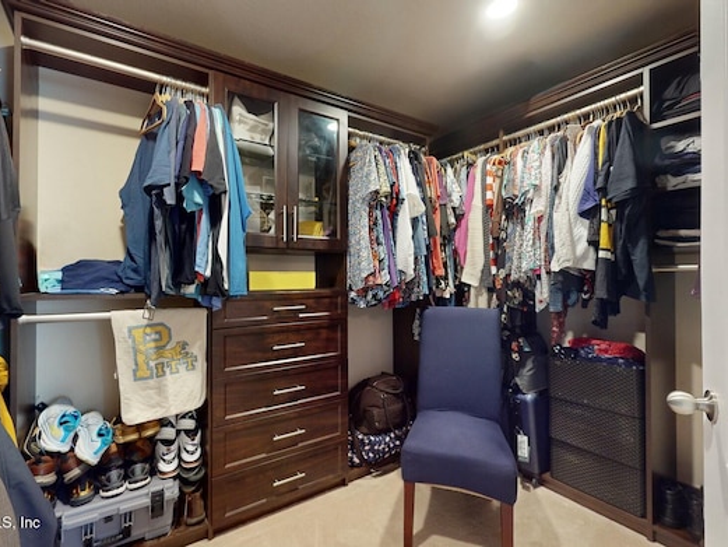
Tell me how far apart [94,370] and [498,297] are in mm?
2233

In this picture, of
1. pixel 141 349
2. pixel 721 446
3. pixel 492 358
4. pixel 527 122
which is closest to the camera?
pixel 721 446

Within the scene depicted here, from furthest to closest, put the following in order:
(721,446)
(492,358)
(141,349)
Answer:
(492,358)
(141,349)
(721,446)

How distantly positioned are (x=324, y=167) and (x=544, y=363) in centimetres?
174

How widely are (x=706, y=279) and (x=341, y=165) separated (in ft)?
5.51

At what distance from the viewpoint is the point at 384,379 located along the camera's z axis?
229 centimetres

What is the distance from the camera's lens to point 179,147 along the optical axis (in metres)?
1.41

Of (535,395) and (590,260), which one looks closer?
(590,260)

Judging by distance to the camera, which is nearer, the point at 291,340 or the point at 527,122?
the point at 291,340

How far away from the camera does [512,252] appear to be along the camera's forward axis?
1982 millimetres

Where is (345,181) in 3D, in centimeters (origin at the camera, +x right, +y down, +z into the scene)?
(-12, -55, 204)

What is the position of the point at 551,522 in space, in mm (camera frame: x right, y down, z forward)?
(893, 1198, 1682)

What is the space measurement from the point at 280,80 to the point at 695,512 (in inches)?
110

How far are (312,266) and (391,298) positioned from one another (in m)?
0.60

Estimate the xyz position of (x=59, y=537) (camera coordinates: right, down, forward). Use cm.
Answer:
(-100, 86, 106)

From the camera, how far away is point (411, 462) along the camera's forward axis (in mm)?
1414

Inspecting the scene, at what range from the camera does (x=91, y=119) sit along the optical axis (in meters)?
1.63

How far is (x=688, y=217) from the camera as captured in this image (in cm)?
158

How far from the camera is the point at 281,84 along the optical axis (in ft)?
5.81

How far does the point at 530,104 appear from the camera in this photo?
6.68ft

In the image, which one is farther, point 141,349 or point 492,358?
point 492,358

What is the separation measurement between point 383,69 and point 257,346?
1.75 metres

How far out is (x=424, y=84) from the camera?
221cm
